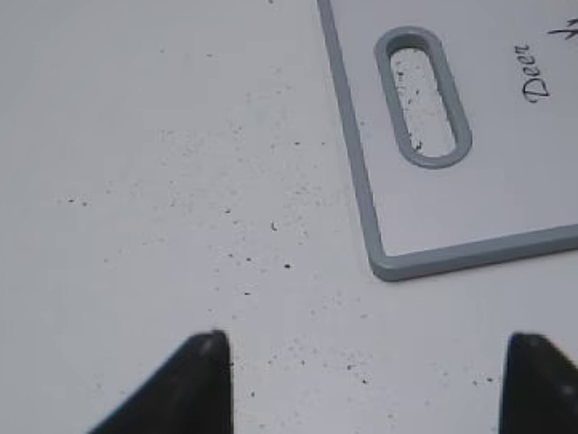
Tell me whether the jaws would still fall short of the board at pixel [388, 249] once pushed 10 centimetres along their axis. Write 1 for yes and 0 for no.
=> 1
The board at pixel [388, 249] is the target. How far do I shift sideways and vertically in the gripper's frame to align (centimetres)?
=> 1.4 to the right; 8.8 down
